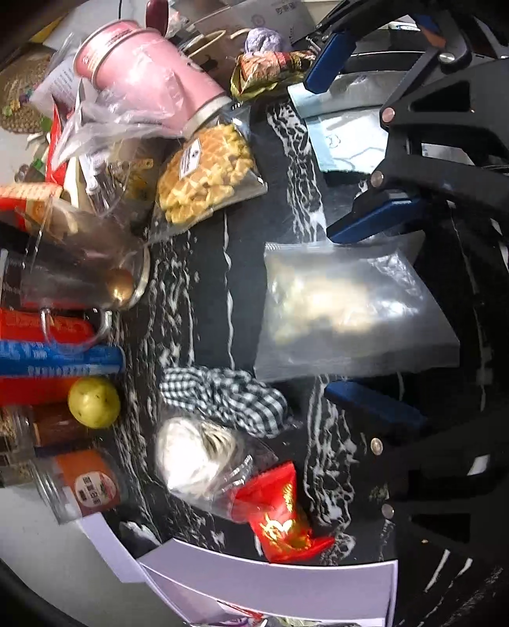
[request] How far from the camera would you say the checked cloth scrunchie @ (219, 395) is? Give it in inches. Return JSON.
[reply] {"result_in": 4.9}
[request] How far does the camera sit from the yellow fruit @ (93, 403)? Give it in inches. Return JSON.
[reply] {"result_in": 6.5}
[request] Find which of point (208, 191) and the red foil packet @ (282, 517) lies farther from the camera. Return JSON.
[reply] {"result": "point (208, 191)"}
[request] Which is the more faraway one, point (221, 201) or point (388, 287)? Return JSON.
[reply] {"result": "point (221, 201)"}
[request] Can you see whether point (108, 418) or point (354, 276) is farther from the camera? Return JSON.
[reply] {"result": "point (108, 418)"}
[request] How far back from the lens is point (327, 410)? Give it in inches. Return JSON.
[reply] {"result_in": 4.8}
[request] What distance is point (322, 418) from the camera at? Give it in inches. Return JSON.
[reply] {"result_in": 4.9}
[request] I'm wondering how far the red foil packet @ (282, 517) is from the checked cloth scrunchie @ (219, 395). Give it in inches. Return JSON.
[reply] {"result_in": 3.2}
